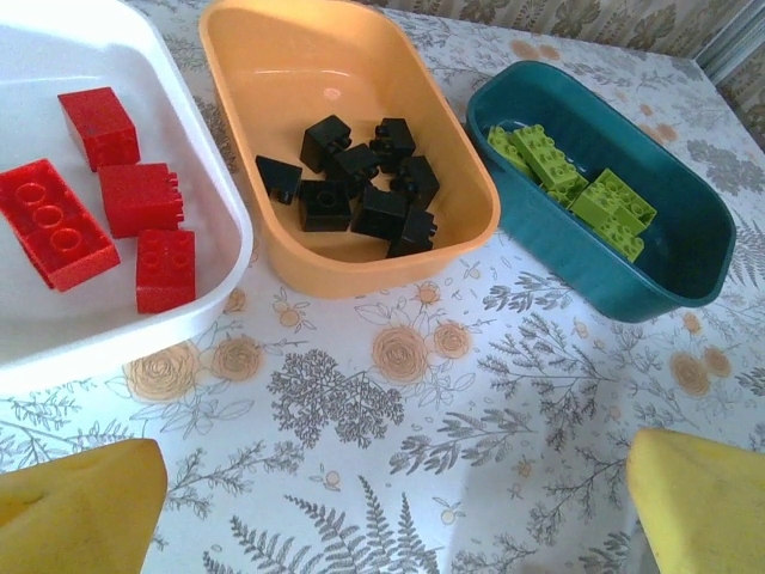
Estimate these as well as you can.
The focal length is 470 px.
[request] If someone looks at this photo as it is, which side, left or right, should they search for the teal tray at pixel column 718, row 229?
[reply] Right.
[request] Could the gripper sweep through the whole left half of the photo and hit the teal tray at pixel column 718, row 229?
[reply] No.
